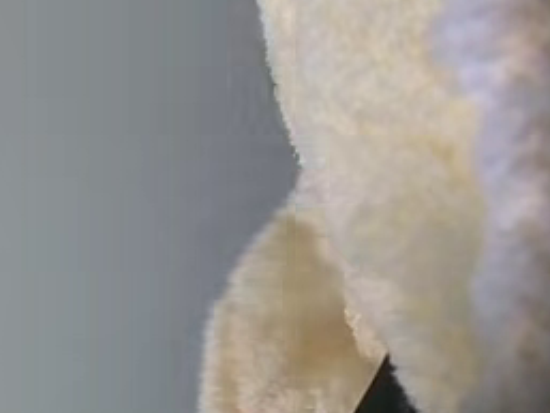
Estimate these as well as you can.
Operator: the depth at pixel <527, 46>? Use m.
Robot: 0.056
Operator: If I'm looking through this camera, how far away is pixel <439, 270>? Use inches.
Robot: 2.4
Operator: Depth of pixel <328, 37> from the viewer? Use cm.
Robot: 7.6
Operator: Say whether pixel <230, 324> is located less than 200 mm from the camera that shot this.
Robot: yes
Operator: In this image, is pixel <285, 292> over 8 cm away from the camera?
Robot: yes
